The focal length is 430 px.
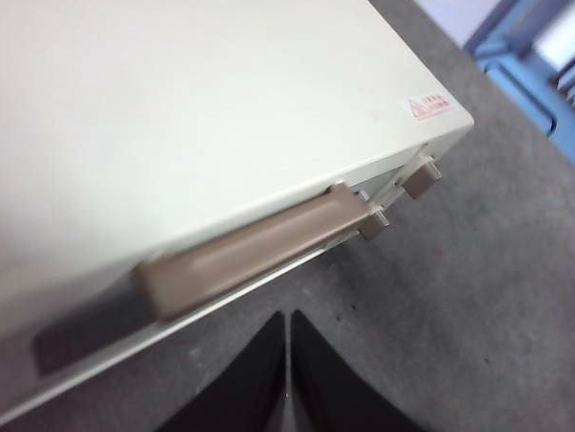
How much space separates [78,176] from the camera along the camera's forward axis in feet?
0.579

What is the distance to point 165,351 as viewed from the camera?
0.361 metres

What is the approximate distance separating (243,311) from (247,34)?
0.799ft

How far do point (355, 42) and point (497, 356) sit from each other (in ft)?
1.281

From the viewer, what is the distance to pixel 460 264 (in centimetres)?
56.3

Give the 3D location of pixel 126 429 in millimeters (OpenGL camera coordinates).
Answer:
(-118, -157, -320)

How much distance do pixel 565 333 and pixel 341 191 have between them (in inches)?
19.06

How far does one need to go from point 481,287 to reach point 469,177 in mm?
203

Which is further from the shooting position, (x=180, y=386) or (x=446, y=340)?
(x=446, y=340)

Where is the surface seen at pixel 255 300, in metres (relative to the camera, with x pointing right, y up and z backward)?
(-0.030, -0.081, -0.418)

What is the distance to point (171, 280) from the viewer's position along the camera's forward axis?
0.620 ft

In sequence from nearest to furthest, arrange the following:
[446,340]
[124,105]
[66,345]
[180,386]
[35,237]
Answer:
[35,237] < [124,105] < [66,345] < [180,386] < [446,340]

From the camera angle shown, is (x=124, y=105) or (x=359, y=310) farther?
(x=359, y=310)

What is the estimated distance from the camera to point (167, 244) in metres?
0.190

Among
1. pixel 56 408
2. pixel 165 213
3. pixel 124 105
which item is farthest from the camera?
pixel 56 408

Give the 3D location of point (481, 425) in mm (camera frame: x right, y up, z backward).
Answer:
(197, -213, -441)

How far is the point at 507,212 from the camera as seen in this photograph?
671mm

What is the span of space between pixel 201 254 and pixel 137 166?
0.158 feet

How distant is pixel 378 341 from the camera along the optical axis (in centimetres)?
44.8

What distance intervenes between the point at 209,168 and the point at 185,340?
0.713 feet

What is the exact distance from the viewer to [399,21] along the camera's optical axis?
0.907 metres

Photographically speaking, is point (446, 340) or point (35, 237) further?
point (446, 340)

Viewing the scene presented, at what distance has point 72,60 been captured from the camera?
21.0cm
